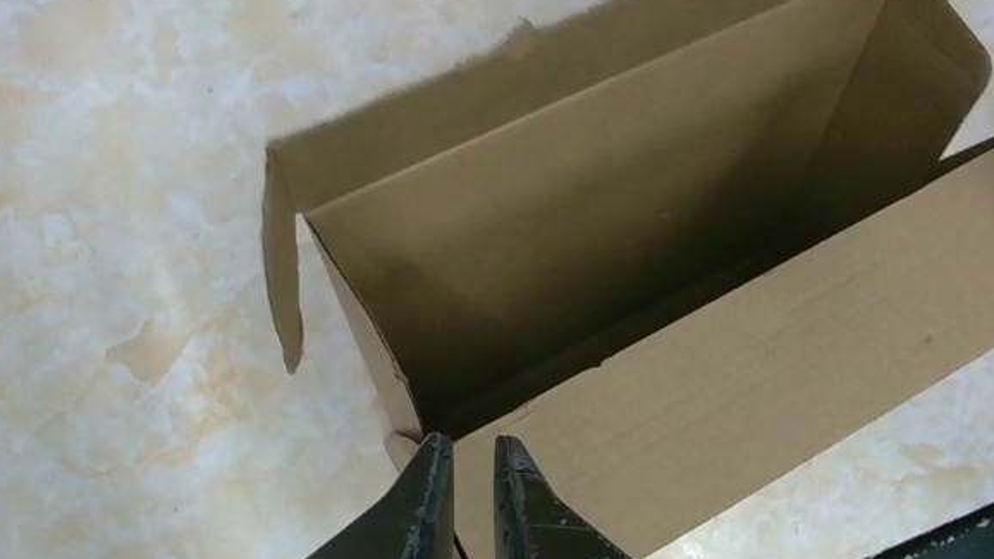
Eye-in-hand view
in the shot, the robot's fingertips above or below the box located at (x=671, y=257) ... below
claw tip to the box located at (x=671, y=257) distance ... 26 cm
